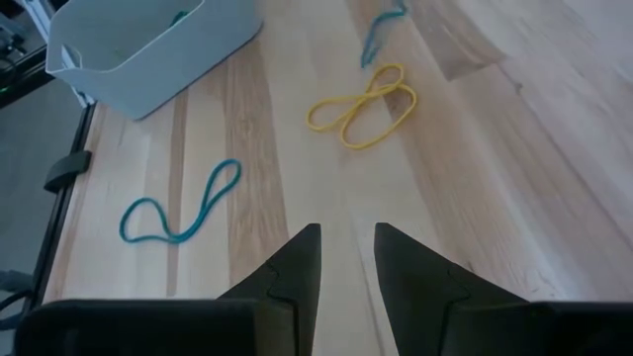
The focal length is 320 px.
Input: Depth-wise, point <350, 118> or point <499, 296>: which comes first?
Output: point <499, 296>
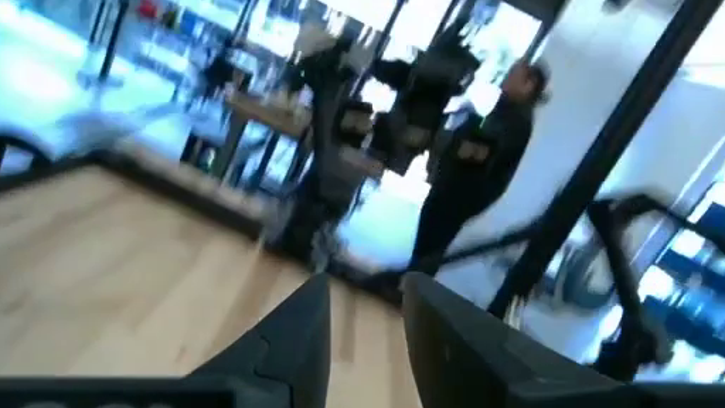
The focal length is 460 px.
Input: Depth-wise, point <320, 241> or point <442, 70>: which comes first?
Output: point <442, 70>
